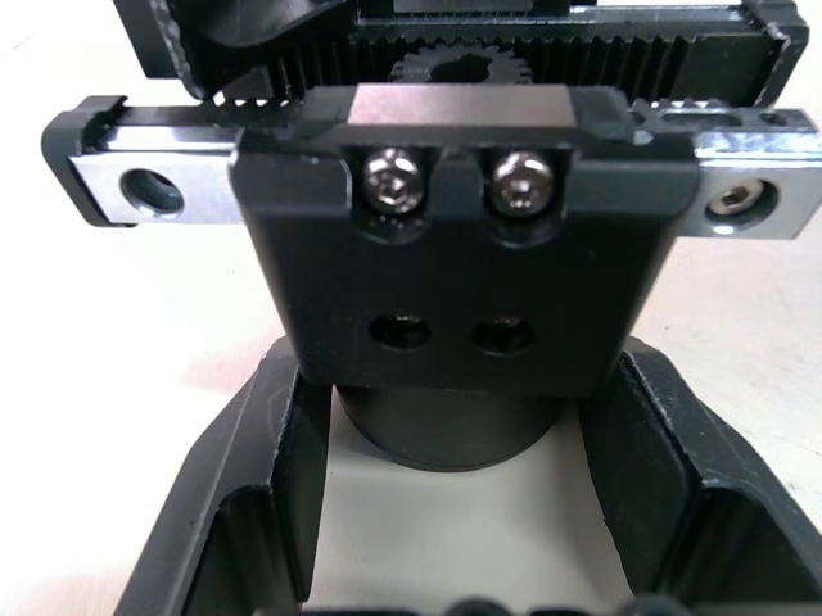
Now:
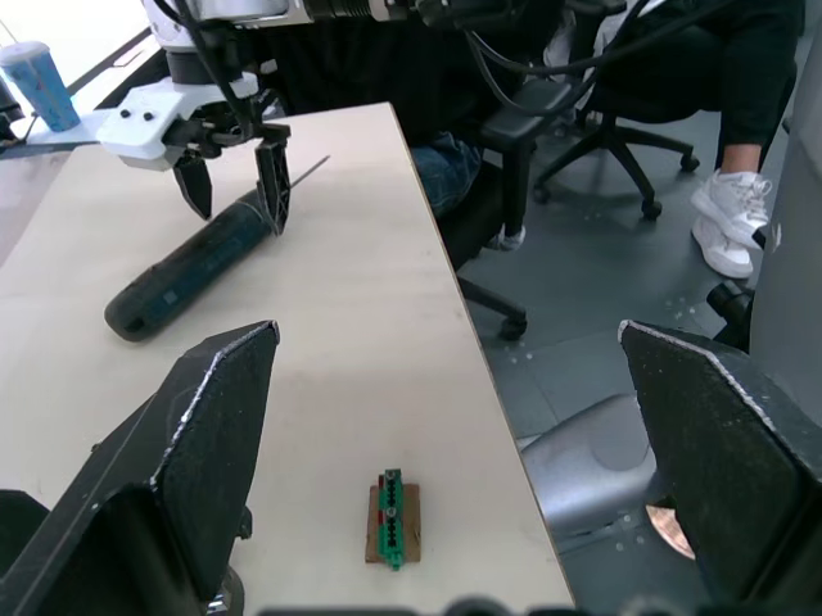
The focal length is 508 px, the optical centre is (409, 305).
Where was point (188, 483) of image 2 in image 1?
on the gripper
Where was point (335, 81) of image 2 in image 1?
out of view
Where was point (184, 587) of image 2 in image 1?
on the gripper
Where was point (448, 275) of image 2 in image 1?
out of view
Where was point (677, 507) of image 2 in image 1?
on the gripper
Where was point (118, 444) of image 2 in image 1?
on the gripper
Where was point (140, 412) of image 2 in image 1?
on the gripper
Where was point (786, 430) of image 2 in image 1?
on the gripper
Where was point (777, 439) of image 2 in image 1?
on the gripper
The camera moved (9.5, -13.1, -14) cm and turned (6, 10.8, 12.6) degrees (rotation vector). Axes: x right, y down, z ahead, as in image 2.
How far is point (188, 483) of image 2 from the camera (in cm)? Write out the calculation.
In image 1: it moves with the camera, so can't triangulate
Depth by eye: about 6.3 cm
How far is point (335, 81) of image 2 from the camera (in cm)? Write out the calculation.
In image 1: out of view, so can't triangulate
Depth by eye: about 83.7 cm
